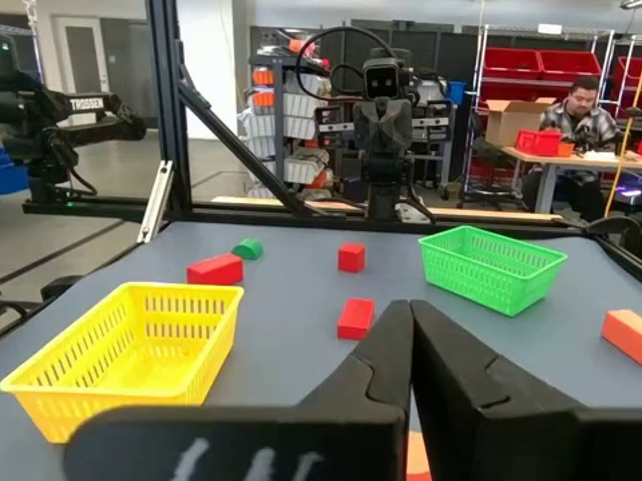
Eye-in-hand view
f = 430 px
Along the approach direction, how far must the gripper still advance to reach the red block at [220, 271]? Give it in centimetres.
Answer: The red block at [220, 271]: 36.2 centimetres.
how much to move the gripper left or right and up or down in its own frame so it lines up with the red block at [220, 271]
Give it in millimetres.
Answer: The in-plane displacement from the gripper axis to the red block at [220, 271] amounts to 183 millimetres to the left and 154 millimetres down.
